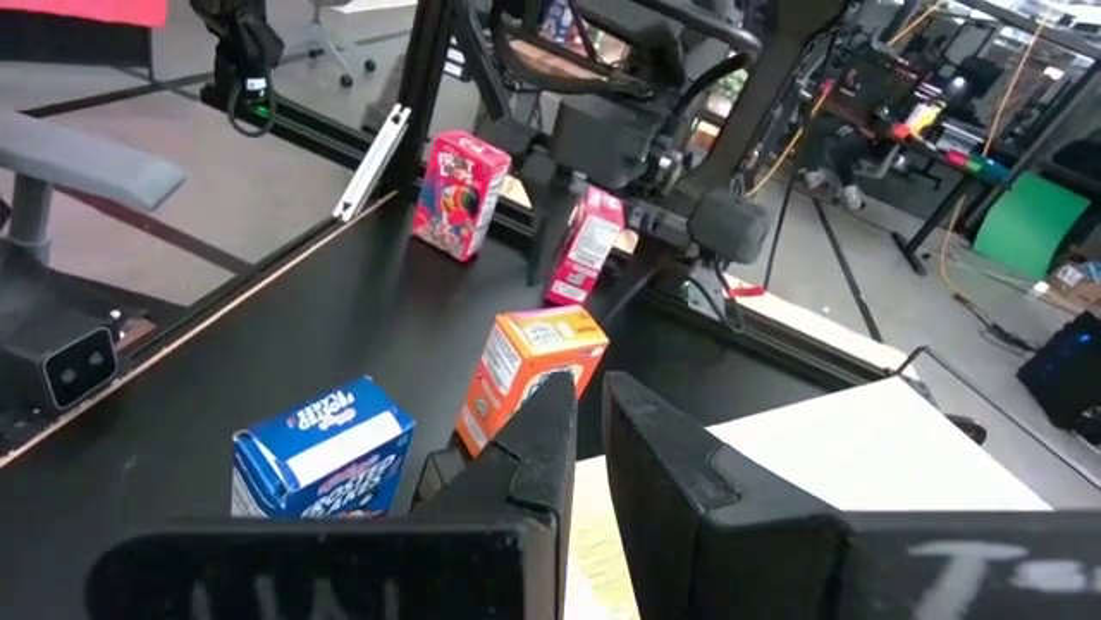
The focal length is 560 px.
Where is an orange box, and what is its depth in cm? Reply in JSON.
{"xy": [547, 341], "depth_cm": 36.8}
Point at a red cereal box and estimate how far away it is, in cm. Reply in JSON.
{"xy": [597, 214], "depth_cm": 56.3}
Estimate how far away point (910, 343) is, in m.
2.894
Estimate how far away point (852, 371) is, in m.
0.720
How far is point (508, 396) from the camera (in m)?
0.375
